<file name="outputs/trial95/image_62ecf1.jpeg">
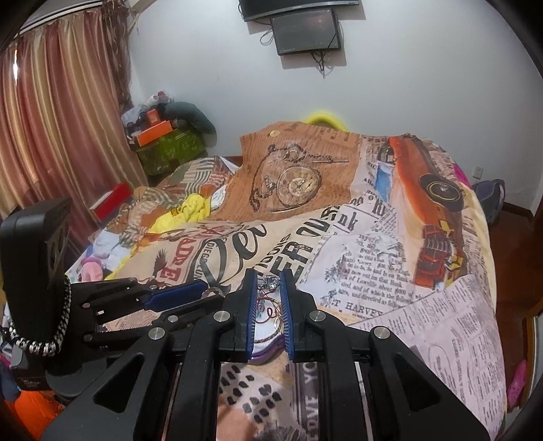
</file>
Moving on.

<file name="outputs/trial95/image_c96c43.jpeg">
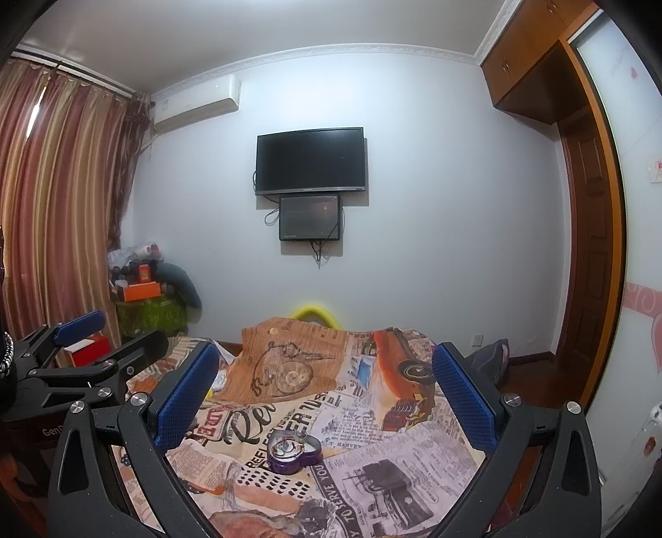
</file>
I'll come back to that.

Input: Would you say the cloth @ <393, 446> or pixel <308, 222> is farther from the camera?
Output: pixel <308, 222>
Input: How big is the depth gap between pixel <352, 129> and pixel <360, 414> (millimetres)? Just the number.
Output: 969
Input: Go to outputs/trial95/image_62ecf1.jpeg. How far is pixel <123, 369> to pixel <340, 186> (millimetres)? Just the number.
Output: 499
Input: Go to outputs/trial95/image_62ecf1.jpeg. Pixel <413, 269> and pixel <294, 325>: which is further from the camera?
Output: pixel <413, 269>
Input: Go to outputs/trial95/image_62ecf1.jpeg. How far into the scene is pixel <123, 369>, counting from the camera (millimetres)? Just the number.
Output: 45
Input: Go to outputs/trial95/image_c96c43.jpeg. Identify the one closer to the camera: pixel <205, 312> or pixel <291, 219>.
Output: pixel <291, 219>
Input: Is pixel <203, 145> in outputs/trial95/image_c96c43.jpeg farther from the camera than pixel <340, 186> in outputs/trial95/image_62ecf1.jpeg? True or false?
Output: true
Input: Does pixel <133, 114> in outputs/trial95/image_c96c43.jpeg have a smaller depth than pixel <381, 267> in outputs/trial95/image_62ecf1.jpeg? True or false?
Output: false
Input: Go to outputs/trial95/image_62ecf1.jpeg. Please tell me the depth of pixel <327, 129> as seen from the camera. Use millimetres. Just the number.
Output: 718
